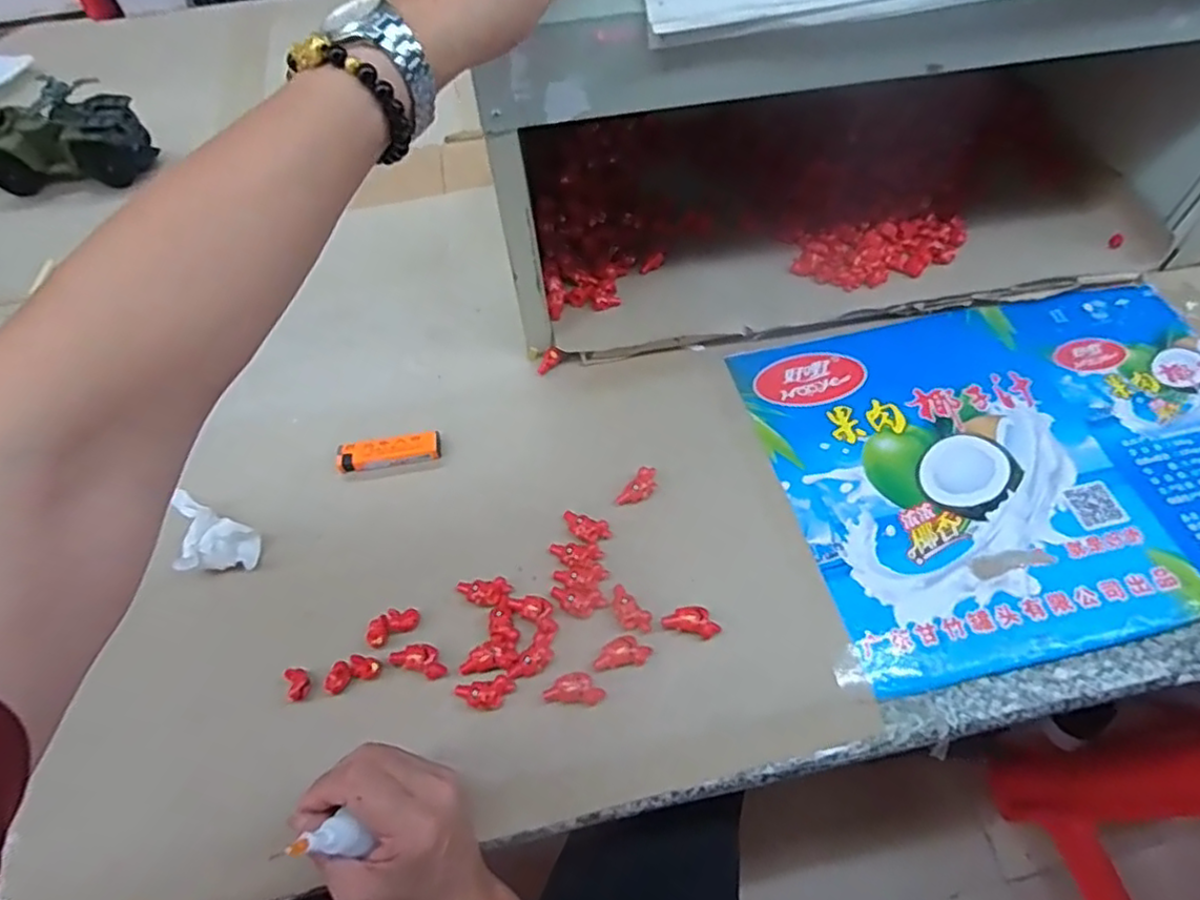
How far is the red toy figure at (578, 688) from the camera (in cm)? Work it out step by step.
Edge pixels: (544, 690), (605, 695)
True size ≈ 4.0 cm
Apparent size = √((605 - 544)² + (695 - 690)²) = 61 px
Focal length ≈ 670 px
Distance from the camera = focal length × true size / apparent size = 670 × 4.0 / 61 = 43.9 cm
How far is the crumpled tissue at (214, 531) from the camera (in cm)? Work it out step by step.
Edge pixels: (181, 542), (262, 542)
True size ≈ 5.9 cm
Apparent size = 262 - 181 = 81 px
Distance from the camera = focal length × true size / apparent size = 670 × 5.9 / 81 = 48.8 cm
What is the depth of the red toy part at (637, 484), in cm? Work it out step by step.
Edge pixels: (653, 467), (623, 505)
True size ≈ 3.7 cm
Apparent size = √((653 - 623)² + (505 - 467)²) = 48 px
Distance from the camera = focal length × true size / apparent size = 670 × 3.7 / 48 = 51.6 cm
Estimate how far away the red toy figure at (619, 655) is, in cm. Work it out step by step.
Edge pixels: (594, 660), (652, 651)
True size ≈ 3.9 cm
Apparent size = √((652 - 594)² + (660 - 651)²) = 59 px
Distance from the camera = focal length × true size / apparent size = 670 × 3.9 / 59 = 44.3 cm
